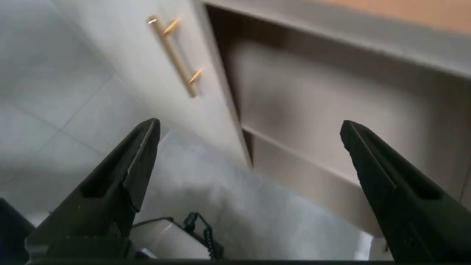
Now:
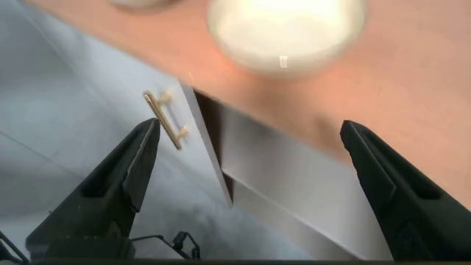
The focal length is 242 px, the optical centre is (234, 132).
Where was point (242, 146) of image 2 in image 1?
[261, 100]
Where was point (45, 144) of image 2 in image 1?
[57, 114]
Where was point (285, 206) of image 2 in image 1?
[311, 158]
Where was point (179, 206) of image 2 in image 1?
[197, 175]
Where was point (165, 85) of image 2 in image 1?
[174, 8]
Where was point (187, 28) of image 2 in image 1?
out of view
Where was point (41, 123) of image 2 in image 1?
[49, 91]
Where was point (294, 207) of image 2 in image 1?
[322, 159]
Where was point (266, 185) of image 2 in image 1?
[289, 138]
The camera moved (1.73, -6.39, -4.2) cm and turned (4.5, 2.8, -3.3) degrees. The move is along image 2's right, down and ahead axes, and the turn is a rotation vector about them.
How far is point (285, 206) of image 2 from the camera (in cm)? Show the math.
In image 1: (311, 158)
Lens distortion: small
Corrected for the turn = (311, 158) rotated by (-4.5, -2.8, 3.3) degrees = (297, 181)
Disparity in y = 181 - 206 = -25 px
Pixels from centre = 181 - 132 = 49 px
Depth = (focal length * move down - pixels from centre * move ahead) / disparity = (242 * (-6.39) - 49 * (-4.2)) / (-25) = (-1546.38 - (-205.8)) / (-25) = -1340.58 / (-25) = 53.6 cm
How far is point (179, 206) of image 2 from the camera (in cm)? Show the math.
In image 1: (197, 175)
Lens distortion: small
Corrected for the turn = (197, 175) rotated by (-4.5, -2.8, 3.3) degrees = (181, 193)
Disparity in y = 193 - 206 = -13 px
Pixels from centre = 193 - 132 = 61 px
Depth = (focal length * move down - pixels from centre * move ahead) / disparity = (242 * (-6.39) - 61 * (-4.2)) / (-13) = (-1546.38 - (-256.2)) / (-13) = -1290.18 / (-13) = 99.2 cm
